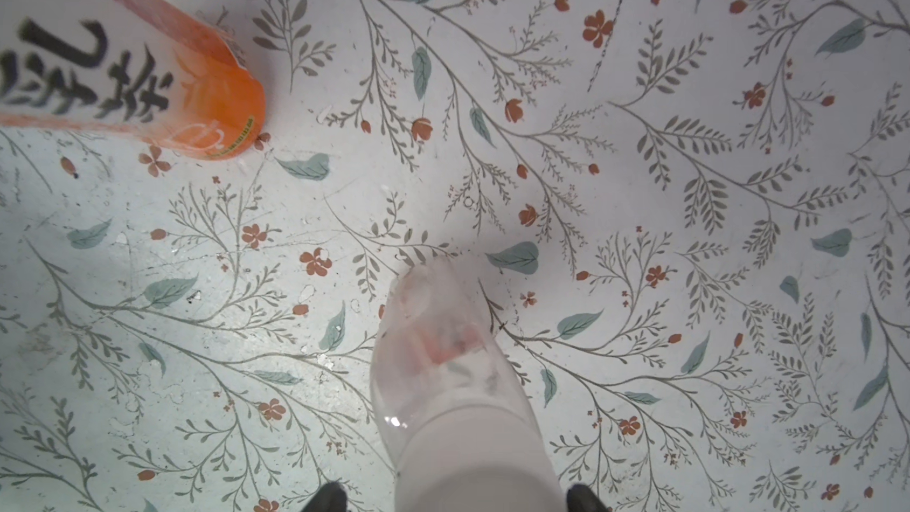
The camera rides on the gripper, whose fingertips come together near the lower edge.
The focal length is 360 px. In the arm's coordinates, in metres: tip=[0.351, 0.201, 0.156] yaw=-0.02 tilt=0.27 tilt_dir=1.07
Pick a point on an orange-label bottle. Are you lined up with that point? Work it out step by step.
Orange-label bottle: pixel (81, 57)
Spot straight below the gripper: (430, 334)
Gap right in the image ~ -0.091 m
Gap up in the image ~ 0.105 m
Image right, in the arm's axes = (cos(yaw), sin(yaw)) = (cos(-0.02), sin(-0.02)) = (1.000, -0.020)
Image up, in the arm's axes = (-sin(yaw), cos(yaw)) = (0.020, 1.000)
Move = gap right * image right + gap up * image up = -0.091 * (1.000, -0.020) + 0.105 * (0.020, 1.000) = (-0.089, 0.107) m
New position = tip + move = (0.351, 0.201) + (-0.089, 0.107) = (0.262, 0.308) m
Length of the move = sqrt((-0.089)**2 + 0.107**2) = 0.139 m
Lined up (within 0.02 m)? 0.139 >= 0.02, so no
